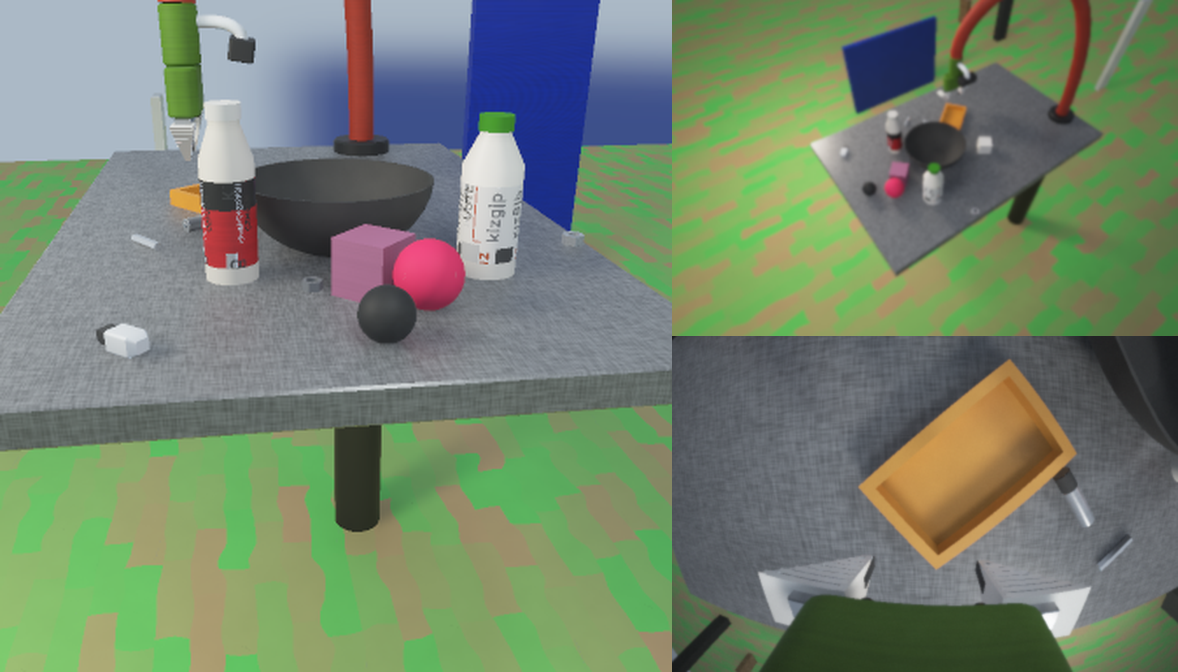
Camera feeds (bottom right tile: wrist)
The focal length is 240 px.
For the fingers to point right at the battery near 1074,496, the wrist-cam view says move up.
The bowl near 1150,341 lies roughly 275 mm from the fingertips.
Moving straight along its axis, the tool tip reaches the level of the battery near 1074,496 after 43 mm.
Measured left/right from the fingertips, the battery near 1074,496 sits 106 mm right.
